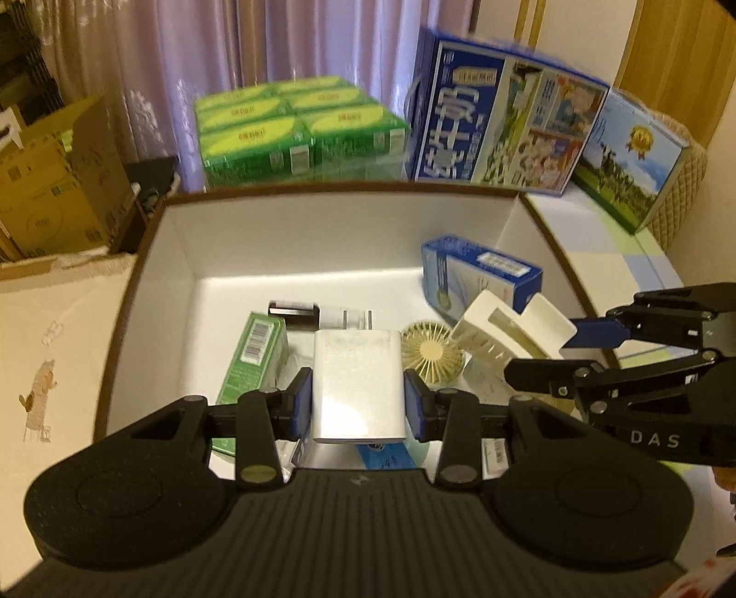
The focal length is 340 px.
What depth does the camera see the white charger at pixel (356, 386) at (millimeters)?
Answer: roughly 140 mm
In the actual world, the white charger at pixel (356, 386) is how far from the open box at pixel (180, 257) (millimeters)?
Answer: roughly 251 mm
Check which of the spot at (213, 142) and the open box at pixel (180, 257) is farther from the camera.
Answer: the spot at (213, 142)
